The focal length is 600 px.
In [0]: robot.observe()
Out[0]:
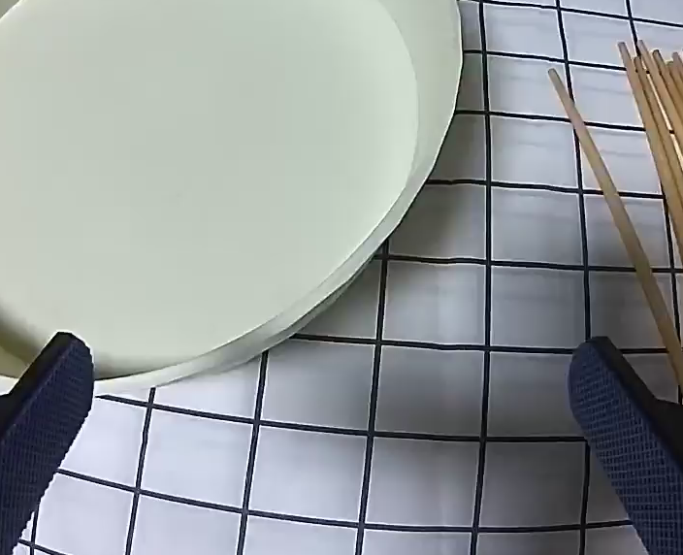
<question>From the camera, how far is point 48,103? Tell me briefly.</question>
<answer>26.9 centimetres or so.</answer>
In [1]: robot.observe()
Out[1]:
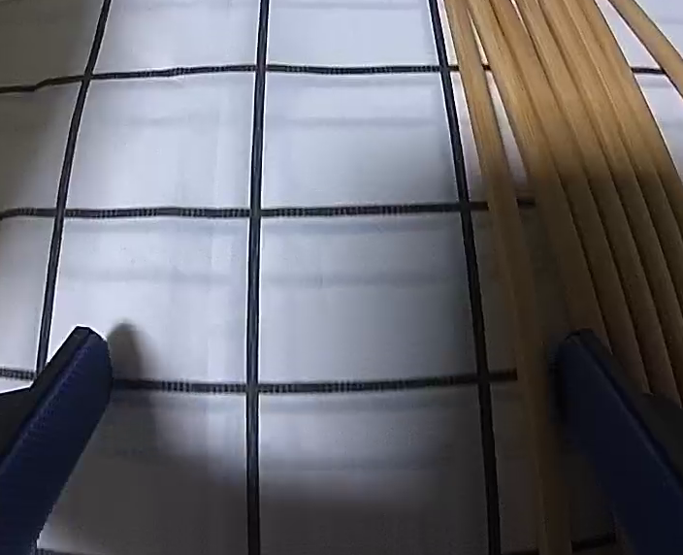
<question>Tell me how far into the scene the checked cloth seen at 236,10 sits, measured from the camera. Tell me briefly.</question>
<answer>I'd say 14.8 centimetres.</answer>
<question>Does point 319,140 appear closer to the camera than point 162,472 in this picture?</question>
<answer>No.</answer>
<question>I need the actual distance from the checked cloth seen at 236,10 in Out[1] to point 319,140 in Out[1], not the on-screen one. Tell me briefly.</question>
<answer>Best guess: 4.8 centimetres.</answer>
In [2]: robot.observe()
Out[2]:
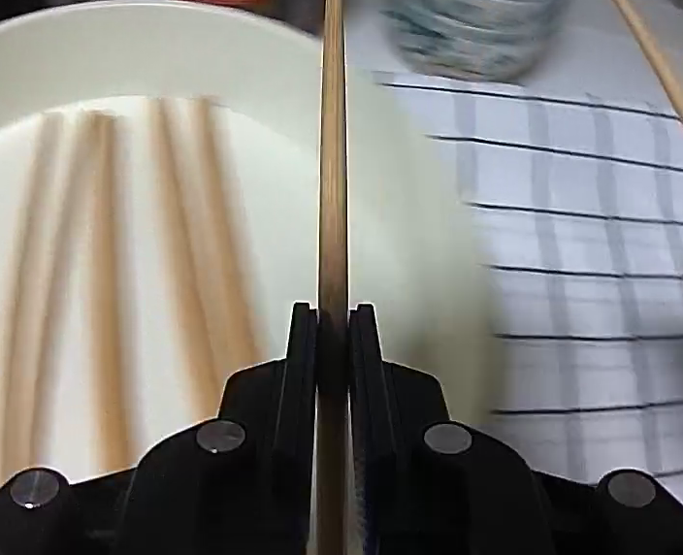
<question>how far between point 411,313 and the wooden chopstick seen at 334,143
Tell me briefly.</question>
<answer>Estimated: 12.6 centimetres.</answer>
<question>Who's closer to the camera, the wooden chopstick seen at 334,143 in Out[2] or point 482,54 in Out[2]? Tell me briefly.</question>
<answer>The wooden chopstick seen at 334,143 in Out[2] sits closer.</answer>
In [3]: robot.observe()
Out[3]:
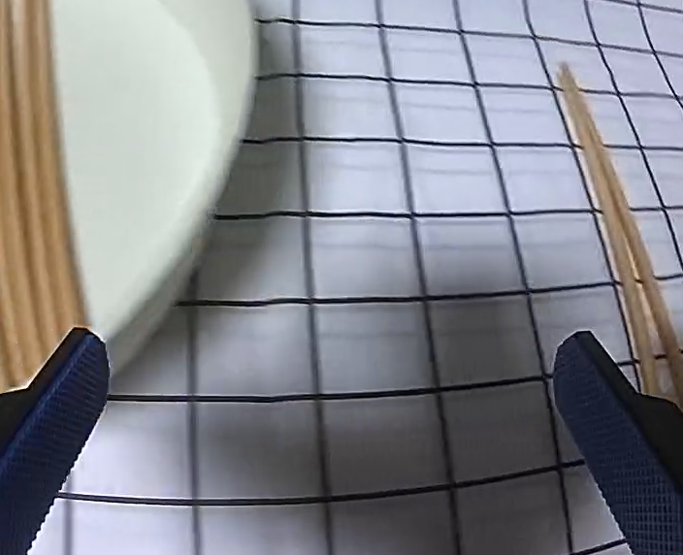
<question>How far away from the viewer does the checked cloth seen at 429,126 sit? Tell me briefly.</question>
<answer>About 28.1 centimetres from the camera.</answer>
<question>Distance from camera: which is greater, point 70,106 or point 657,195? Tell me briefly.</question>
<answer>Point 657,195, it's more distant.</answer>
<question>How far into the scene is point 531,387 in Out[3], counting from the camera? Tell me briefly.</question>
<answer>It's roughly 23.6 centimetres from the lens.</answer>
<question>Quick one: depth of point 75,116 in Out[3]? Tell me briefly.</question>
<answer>It's 22.7 centimetres away.</answer>
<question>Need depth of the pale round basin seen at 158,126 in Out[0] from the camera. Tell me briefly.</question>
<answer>Estimated at 26.1 centimetres.</answer>
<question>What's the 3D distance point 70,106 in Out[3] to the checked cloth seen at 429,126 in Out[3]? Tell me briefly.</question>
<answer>That's roughly 16.8 centimetres.</answer>
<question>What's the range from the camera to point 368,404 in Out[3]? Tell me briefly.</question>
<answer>22.3 centimetres.</answer>
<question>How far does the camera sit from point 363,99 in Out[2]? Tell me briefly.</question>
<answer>Around 25.1 centimetres.</answer>
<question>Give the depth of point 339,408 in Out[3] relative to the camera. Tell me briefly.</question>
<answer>The camera is 22.1 centimetres from point 339,408 in Out[3].</answer>
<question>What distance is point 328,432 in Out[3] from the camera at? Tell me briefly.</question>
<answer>Somewhere near 21.7 centimetres.</answer>
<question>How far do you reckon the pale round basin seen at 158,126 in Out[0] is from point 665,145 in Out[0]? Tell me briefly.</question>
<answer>Roughly 25.4 centimetres.</answer>
